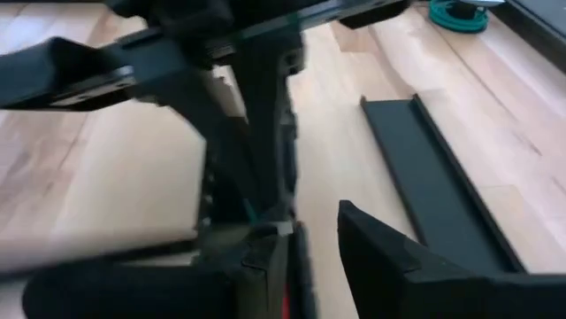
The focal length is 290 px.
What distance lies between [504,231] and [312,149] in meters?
0.137

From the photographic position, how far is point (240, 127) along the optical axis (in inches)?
5.37

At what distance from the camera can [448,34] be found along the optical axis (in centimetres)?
33.8

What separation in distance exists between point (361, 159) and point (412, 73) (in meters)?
0.132

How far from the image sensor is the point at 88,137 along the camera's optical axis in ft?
0.706

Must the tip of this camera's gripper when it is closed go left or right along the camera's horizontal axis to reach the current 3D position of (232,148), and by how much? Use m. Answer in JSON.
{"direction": "left", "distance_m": 0.036}

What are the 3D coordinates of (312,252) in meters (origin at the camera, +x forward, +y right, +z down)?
(0.168, 0.016, 0.053)

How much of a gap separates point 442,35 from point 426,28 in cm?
2.1

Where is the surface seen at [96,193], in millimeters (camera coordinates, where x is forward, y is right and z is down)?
(186, -123, 21)

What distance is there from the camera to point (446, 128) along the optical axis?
9.40 inches

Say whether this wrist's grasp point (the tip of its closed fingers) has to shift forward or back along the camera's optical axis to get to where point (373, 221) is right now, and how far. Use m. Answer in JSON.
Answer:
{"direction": "back", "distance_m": 0.023}

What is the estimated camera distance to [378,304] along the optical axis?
6.9 cm

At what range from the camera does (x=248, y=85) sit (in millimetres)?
128

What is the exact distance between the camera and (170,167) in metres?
0.201

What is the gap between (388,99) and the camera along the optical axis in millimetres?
258

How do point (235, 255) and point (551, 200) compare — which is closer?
point (235, 255)

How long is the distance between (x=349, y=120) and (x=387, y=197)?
0.073 metres

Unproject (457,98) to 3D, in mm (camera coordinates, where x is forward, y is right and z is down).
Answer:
(263, 159, -58)

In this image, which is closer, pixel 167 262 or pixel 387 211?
pixel 167 262

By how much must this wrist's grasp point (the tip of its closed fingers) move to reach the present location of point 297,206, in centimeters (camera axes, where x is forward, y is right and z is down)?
(7.7, -0.3, 1.1)

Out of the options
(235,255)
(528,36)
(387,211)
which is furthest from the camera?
(528,36)

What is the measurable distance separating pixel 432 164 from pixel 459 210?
0.128 ft

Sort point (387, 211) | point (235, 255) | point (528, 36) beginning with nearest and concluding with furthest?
point (235, 255)
point (387, 211)
point (528, 36)

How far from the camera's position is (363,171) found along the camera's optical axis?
0.209 meters

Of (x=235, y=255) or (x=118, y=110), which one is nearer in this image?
(x=235, y=255)

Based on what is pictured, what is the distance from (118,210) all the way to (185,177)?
4.5 cm

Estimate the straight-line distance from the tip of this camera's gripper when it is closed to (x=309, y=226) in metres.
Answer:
0.073
